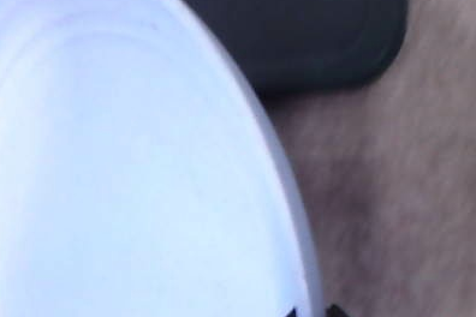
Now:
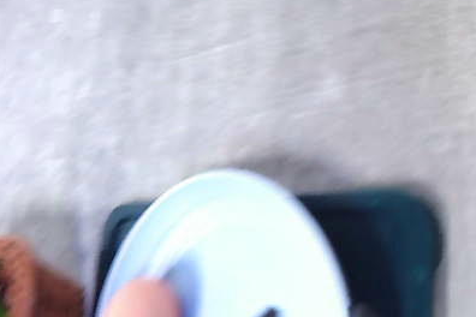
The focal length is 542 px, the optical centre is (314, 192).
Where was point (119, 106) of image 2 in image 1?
out of view
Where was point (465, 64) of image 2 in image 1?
out of view
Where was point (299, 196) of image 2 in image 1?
out of view
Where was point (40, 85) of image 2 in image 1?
out of view
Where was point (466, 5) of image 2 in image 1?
out of view
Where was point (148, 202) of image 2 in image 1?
out of view
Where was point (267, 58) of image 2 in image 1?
out of view
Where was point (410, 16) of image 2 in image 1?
out of view
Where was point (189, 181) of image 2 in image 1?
out of view
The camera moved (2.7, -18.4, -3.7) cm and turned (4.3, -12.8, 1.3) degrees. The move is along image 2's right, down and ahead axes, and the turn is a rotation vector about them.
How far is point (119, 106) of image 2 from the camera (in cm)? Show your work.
Match in image 1: out of view, so can't triangulate
Estimated depth ~ 43.6 cm
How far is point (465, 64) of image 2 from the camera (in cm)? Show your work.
Match in image 1: out of view, so can't triangulate
Estimated depth ~ 25.1 cm
